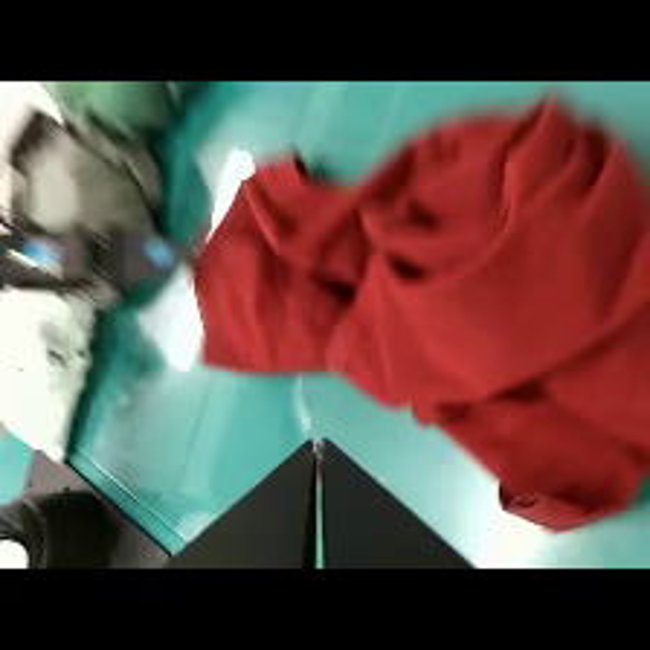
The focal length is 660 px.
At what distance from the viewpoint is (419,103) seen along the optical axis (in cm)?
50.7

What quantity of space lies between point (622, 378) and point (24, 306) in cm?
57.5

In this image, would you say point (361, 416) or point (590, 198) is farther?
point (361, 416)

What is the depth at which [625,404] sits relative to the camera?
36.5 cm

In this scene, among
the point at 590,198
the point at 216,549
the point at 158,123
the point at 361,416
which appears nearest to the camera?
the point at 216,549

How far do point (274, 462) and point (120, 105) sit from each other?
15.59 inches

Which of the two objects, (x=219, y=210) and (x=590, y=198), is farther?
(x=219, y=210)

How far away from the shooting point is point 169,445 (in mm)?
649

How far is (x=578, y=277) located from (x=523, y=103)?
0.527ft

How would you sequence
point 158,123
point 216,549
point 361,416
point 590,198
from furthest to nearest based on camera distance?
point 158,123, point 361,416, point 590,198, point 216,549

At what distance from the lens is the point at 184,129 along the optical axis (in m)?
0.69

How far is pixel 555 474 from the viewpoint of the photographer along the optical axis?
1.273 ft

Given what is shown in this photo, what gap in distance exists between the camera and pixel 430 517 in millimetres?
460

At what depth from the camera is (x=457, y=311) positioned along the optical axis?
1.262 feet

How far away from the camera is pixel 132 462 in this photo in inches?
26.97

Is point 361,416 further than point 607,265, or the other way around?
point 361,416

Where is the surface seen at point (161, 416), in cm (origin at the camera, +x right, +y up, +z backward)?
(-12.0, -5.6, -66.3)

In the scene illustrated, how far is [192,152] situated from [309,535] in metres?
0.62

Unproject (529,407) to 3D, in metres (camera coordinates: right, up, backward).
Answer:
(0.148, -0.028, -0.399)

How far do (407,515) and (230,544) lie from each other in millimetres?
35

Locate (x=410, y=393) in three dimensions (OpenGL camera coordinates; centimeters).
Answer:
(8.4, -2.1, -43.4)

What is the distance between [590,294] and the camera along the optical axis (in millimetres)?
355

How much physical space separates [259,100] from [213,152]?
0.07m
